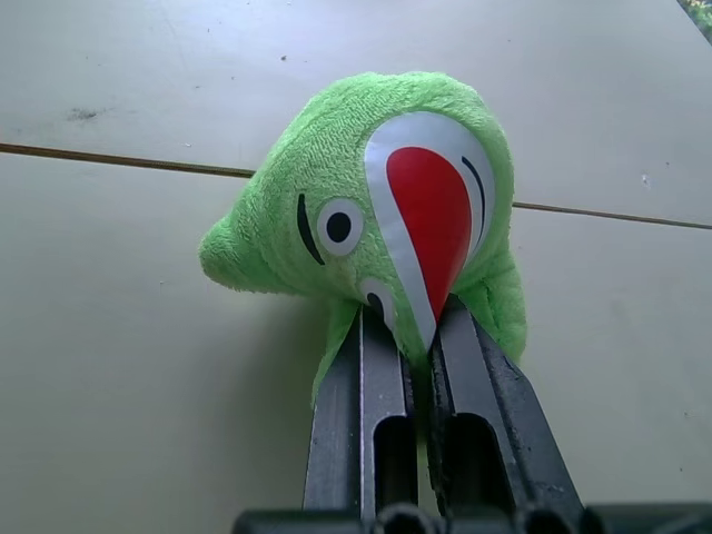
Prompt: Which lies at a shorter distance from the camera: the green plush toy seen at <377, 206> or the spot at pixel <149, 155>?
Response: The green plush toy seen at <377, 206>.

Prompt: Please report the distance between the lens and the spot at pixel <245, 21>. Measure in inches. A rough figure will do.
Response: ~7 in.

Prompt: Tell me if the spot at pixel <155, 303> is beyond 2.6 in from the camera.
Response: Yes.

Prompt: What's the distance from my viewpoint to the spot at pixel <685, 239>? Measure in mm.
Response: ~214 mm.

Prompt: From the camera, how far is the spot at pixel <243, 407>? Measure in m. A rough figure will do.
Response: ~0.11 m.

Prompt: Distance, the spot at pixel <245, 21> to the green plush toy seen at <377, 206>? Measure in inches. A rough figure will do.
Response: ~6 in.

